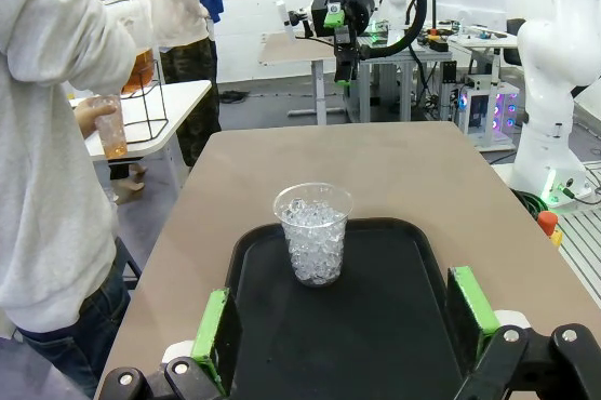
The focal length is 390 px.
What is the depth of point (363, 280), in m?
0.477
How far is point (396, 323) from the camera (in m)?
0.416
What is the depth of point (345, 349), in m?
0.387
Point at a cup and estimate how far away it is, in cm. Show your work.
Position in the image: (311, 211)
Endpoints: (312, 183), (312, 285)
Apparent span = 285 − 183 = 102 px
Real span ≈ 12.6 cm
Distance = focal length × real span ÷ apparent span = 390 × 12.6 ÷ 102 = 48.2 cm
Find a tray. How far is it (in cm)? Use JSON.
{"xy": [360, 344], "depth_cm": 39.3}
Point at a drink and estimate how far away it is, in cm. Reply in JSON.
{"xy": [142, 74], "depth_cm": 80.4}
